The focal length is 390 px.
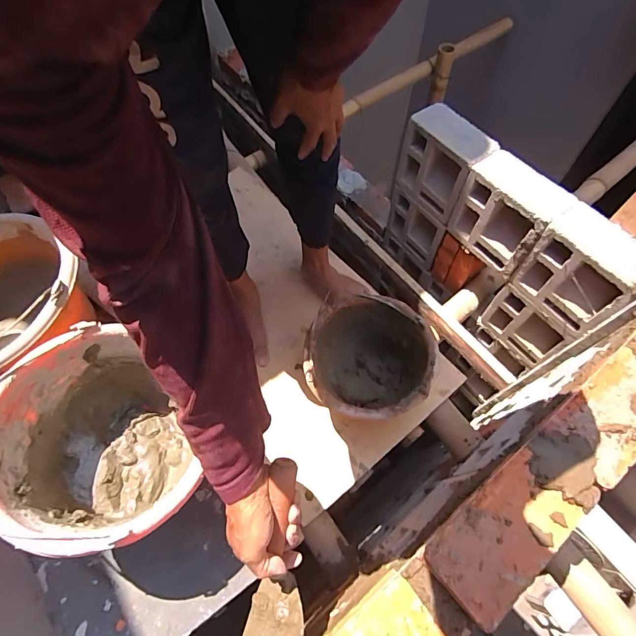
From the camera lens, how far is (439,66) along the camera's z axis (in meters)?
1.55

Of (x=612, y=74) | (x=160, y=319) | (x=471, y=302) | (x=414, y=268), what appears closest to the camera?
(x=160, y=319)

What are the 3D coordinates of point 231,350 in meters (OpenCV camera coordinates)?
(-0.081, 0.031, 0.365)

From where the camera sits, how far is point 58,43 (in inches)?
6.27

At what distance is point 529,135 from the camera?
1.75m

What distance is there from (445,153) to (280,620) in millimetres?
908

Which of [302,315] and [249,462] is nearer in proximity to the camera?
[249,462]

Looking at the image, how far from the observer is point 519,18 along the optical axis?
5.384 ft

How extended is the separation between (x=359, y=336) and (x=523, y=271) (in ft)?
1.29

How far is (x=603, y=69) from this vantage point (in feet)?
5.02

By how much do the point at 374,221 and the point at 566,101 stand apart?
1.07m

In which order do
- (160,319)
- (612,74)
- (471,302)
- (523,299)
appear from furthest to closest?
(612,74) → (471,302) → (523,299) → (160,319)

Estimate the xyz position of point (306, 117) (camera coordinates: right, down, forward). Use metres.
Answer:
(-0.017, -0.298, 0.582)

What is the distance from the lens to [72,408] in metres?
0.52

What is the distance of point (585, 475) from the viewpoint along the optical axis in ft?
1.61

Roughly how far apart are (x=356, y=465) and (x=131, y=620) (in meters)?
0.45

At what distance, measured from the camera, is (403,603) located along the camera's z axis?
1.431 ft

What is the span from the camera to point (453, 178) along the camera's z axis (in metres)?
0.92

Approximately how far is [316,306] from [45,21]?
0.85 m

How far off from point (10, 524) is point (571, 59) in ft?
7.15

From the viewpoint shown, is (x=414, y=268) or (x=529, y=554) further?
(x=414, y=268)

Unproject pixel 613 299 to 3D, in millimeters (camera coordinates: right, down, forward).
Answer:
(546, -35, 721)

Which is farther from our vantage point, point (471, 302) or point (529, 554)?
point (471, 302)
